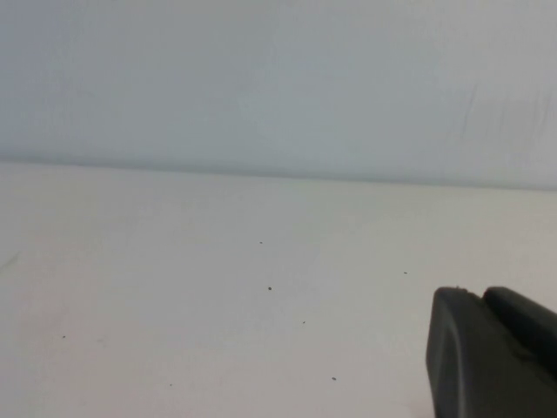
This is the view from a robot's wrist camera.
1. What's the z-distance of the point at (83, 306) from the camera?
Approximately 45.6cm.
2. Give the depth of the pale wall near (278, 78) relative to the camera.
That's 71.5cm.
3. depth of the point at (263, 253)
That's 55.3cm.
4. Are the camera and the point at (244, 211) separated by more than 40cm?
yes
